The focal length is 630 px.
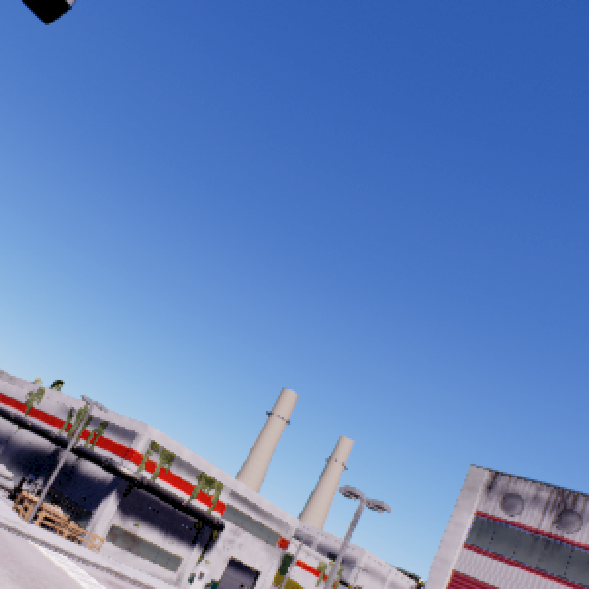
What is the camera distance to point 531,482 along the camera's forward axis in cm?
3339

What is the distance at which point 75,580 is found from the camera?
31.8m

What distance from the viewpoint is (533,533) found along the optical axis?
31.9 meters

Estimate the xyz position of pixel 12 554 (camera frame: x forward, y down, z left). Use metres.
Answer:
(29.26, 13.51, 14.54)

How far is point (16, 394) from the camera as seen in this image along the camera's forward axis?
67730mm

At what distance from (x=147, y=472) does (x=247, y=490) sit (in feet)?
39.6

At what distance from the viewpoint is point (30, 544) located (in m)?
34.8

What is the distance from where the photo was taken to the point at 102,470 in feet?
167

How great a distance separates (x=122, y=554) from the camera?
161 ft

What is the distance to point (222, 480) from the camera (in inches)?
2235

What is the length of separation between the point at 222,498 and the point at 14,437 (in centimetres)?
2432

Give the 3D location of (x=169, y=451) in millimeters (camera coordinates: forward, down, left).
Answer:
(52411, 13804, 11105)

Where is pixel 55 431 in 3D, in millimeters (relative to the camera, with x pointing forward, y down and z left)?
(58601, 13902, 24061)

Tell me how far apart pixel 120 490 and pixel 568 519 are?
32337 millimetres

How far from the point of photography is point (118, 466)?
48294 mm
